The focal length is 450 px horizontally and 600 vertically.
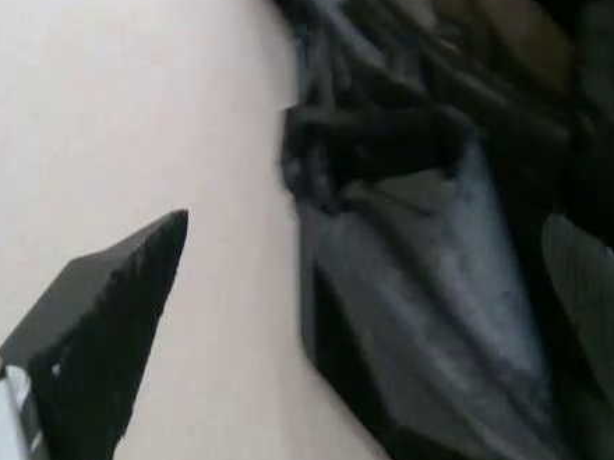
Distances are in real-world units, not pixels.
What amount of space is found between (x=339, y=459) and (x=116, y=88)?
0.224 meters

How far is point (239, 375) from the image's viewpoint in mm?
279

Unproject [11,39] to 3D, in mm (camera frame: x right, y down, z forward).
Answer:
(-158, -77, 247)

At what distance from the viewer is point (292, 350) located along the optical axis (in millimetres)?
297

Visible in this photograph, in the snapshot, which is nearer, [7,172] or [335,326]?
[7,172]

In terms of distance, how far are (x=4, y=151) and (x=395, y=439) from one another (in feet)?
0.869

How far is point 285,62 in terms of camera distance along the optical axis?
0.329 meters

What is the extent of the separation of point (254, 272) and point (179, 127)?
8.3 cm

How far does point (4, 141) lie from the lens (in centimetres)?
23.9

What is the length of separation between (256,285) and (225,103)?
9.2 centimetres

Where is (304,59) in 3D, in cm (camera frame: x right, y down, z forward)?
(-0.1, -9.1, 32.1)

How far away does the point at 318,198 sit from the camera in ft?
0.986

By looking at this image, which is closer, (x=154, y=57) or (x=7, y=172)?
(x=7, y=172)

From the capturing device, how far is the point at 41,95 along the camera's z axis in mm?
250

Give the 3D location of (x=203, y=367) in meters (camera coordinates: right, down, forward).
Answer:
(-0.061, 0.061, 0.270)

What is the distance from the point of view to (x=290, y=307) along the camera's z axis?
30.1 centimetres

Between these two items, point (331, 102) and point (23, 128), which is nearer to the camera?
point (23, 128)

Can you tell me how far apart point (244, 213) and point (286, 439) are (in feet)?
0.364

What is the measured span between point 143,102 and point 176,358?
11.6 centimetres

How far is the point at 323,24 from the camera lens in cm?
30.7

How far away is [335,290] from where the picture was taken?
0.965ft
